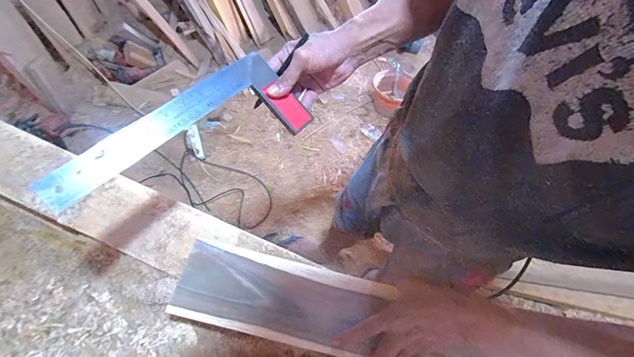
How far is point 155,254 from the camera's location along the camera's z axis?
521 millimetres

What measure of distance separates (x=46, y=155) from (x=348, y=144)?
1.191 metres

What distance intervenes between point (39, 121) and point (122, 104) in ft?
1.113

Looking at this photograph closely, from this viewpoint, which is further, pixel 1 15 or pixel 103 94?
pixel 103 94

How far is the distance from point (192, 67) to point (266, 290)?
1612mm

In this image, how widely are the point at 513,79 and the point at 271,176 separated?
128.4 cm

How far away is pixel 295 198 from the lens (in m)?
1.450

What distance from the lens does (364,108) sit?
1696 millimetres

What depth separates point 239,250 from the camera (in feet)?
1.634

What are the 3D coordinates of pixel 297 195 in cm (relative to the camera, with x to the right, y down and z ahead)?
(-8.7, 7.9, 145.6)

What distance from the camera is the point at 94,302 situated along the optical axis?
0.507m

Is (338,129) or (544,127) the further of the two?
(338,129)

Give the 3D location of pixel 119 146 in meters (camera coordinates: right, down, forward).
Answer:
(-0.218, -0.035, 0.355)

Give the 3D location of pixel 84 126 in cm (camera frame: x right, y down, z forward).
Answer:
(-105.1, -23.7, 145.7)

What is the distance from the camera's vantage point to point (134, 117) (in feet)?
5.076

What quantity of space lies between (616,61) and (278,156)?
1385mm

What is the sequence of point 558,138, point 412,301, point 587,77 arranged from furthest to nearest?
point 412,301, point 558,138, point 587,77

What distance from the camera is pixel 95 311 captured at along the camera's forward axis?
498 millimetres

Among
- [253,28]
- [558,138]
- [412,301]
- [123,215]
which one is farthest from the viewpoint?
[253,28]

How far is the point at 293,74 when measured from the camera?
0.435 meters

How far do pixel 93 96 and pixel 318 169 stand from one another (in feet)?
3.679

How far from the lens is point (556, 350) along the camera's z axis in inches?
13.57

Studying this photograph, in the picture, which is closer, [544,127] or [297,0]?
[544,127]
